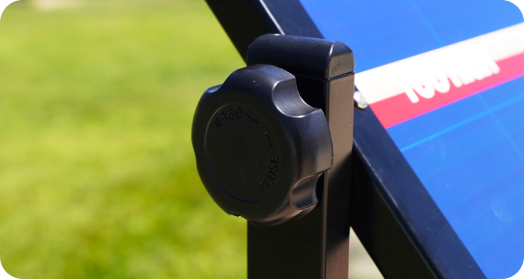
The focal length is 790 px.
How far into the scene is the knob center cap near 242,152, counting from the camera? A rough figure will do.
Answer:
About 284 mm.
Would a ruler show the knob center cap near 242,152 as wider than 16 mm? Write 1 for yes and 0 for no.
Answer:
1
